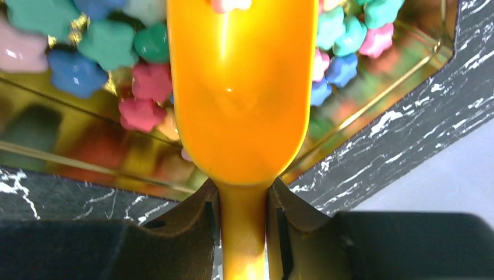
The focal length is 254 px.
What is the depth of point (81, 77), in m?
0.106
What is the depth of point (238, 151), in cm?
12.0
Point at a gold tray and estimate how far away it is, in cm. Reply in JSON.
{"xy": [70, 146], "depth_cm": 11.3}
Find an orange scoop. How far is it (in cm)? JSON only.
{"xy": [232, 87], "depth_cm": 12.2}
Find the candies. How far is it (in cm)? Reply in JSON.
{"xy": [152, 82], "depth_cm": 12.3}
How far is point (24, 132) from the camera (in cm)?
10.2
